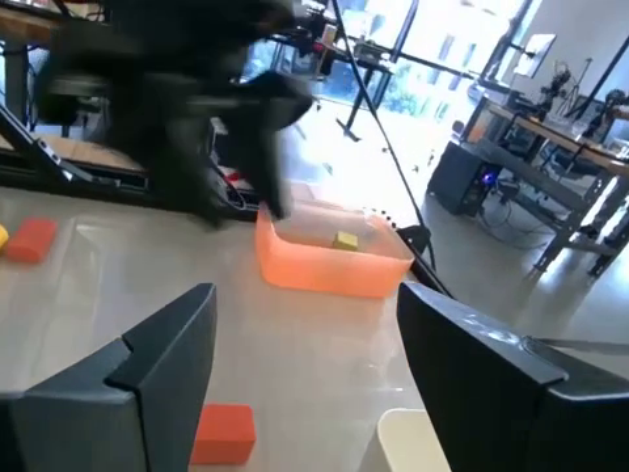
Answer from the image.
How much distance separates the camera from point column 586, row 159?
[a] 2.91 m
[b] 6.05 m
[a] 2.91 m
How much distance separates the camera from point column 347, row 268?
[a] 0.24 m
[b] 0.50 m
[b] 0.50 m
How much distance separates the camera from point column 522, row 329?
[a] 2.23 m
[b] 4.16 m
[c] 7.74 m
[d] 1.20 m
[a] 2.23 m
